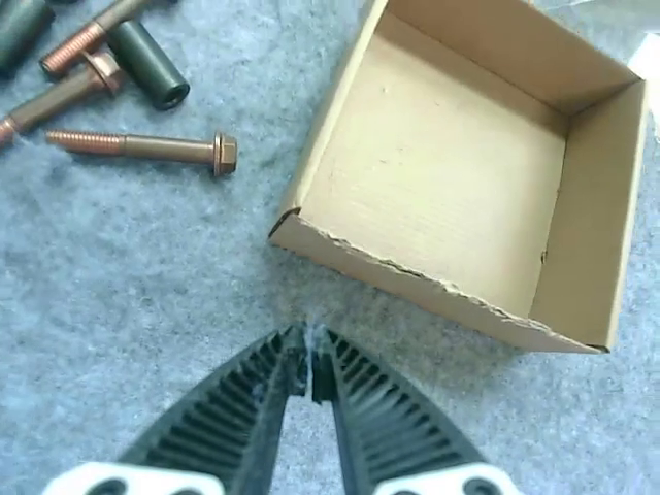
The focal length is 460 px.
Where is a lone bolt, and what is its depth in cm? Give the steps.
Location: (145, 146)
Edge pixels: (67, 151), (236, 155)
Apparent size = √((236 − 67)² + (155 − 151)²) = 169 px
Actual size ≈ 6.8 cm
Distance = focal length × actual size / apparent size = 460 × 6.8 / 169 = 18.5 cm
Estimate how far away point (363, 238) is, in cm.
22.8
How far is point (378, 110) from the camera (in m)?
0.243
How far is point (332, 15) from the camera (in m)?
0.246
